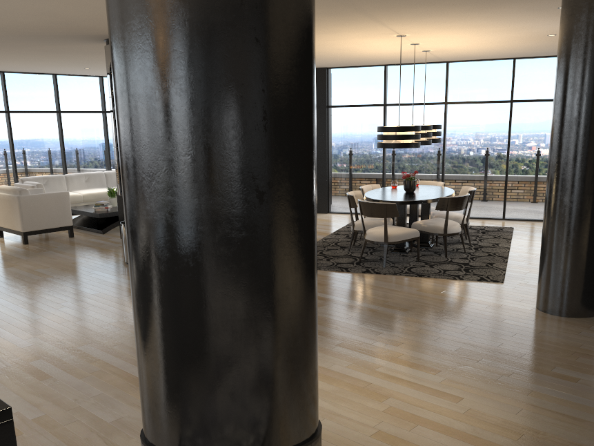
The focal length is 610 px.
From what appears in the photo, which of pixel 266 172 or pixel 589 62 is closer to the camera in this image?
pixel 266 172

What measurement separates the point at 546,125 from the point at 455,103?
1.57 metres

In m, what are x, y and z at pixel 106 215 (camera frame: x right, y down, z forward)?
(-3.16, -0.11, 10.16)

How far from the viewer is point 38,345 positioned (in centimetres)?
493

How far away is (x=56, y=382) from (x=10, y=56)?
21.0ft

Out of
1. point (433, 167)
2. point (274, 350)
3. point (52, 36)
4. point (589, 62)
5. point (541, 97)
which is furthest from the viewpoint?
point (433, 167)

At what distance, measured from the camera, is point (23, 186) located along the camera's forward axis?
36.7 ft

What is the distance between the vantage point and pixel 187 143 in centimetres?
253

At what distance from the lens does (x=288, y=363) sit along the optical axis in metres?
2.76

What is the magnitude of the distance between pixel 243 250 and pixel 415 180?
6.32 metres

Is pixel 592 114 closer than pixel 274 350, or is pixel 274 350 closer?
pixel 274 350

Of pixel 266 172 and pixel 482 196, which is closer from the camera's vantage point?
pixel 266 172

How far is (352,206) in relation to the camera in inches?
323

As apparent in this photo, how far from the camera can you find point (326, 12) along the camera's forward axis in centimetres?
595

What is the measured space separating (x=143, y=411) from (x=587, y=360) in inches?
129

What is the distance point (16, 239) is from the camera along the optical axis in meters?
9.79

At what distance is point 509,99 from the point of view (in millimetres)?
10658

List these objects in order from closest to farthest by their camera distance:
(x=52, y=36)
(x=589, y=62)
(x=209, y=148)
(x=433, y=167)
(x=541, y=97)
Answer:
(x=209, y=148)
(x=589, y=62)
(x=52, y=36)
(x=541, y=97)
(x=433, y=167)

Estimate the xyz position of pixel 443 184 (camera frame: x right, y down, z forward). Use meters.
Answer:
(2.28, -0.59, 9.57)

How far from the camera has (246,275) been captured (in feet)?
8.62

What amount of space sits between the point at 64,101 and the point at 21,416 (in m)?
9.70

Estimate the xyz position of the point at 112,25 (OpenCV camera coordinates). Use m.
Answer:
(-0.76, -0.81, 2.60)

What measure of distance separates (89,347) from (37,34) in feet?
12.8
